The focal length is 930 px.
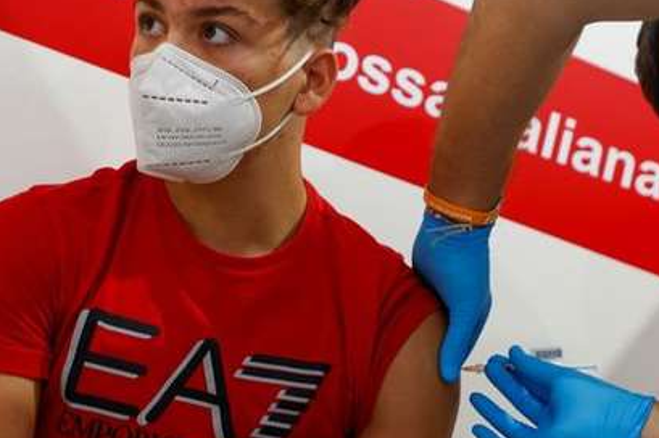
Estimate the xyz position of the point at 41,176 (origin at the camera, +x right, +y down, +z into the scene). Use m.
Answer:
(-0.44, -0.07, 1.46)

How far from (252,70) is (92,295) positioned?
342 mm

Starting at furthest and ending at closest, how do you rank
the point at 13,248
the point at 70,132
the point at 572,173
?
the point at 572,173
the point at 70,132
the point at 13,248

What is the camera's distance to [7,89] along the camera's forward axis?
4.75 feet

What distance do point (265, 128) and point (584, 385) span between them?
0.52 m

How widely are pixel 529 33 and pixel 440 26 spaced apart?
710 millimetres

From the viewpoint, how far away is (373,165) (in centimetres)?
163

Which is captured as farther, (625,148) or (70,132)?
(625,148)

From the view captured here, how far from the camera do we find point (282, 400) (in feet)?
3.92

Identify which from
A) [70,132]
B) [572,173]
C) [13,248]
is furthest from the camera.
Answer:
[572,173]

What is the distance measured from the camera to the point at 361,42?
161 cm

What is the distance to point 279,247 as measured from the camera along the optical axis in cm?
127

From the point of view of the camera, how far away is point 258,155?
1265 mm

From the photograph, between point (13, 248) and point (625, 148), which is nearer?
point (13, 248)

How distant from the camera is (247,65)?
1207 millimetres

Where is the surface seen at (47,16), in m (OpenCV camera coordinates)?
(-0.43, -0.31, 1.46)

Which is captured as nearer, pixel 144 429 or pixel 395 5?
pixel 144 429

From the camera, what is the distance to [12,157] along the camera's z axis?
4.76 feet

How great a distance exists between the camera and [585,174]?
1.76 m

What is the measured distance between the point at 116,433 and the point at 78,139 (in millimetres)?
530

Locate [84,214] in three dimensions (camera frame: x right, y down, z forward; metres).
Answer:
(-0.30, -0.01, 1.20)

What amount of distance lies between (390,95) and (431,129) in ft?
0.33

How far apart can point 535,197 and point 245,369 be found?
0.77 meters
